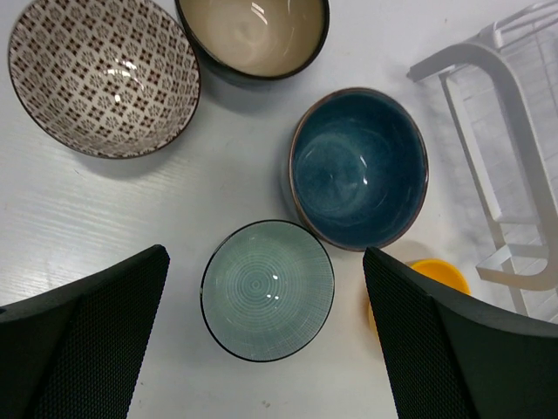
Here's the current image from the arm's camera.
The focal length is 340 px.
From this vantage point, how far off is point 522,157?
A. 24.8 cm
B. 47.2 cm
A. 24.8 cm
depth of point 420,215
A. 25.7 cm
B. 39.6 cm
B. 39.6 cm
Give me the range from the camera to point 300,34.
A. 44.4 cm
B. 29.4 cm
B. 29.4 cm
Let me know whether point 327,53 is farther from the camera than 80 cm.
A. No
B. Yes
A. No
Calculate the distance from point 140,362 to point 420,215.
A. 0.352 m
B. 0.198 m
A. 0.352 m
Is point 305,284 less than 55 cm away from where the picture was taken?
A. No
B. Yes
B. Yes
